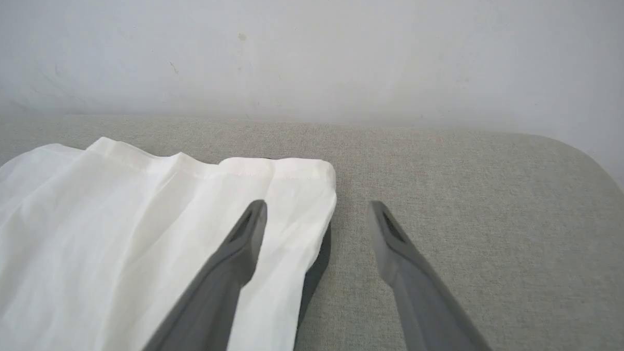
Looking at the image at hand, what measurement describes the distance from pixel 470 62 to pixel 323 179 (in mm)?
284

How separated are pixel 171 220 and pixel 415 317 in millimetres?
203

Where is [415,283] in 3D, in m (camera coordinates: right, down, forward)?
(0.028, 0.030, 0.069)

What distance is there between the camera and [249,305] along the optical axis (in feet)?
0.54

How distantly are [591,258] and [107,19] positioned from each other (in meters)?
0.61

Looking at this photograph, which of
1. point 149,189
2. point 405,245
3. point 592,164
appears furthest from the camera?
point 592,164

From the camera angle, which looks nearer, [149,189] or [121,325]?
[121,325]

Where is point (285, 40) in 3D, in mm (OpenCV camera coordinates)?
(-35, -181, 339)

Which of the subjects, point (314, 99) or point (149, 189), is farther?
point (314, 99)

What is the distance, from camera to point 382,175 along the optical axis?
24.7cm

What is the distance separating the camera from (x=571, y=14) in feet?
0.86

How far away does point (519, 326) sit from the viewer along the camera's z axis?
6.39 inches

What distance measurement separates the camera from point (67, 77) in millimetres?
442

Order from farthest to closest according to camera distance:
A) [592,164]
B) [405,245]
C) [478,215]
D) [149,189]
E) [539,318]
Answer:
[592,164] → [149,189] → [478,215] → [539,318] → [405,245]

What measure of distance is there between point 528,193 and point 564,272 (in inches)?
2.98

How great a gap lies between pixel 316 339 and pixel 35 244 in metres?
0.24

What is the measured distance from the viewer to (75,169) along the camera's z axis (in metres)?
0.24

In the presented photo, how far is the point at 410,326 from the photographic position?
0.07m

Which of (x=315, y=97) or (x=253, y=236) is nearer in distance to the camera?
(x=253, y=236)

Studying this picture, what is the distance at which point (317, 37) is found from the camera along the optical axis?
33.0 centimetres

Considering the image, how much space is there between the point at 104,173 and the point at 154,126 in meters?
0.10

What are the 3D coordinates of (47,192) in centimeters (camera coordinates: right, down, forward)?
(-24.1, 1.5, 22.7)

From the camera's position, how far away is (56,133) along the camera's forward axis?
32.0 centimetres
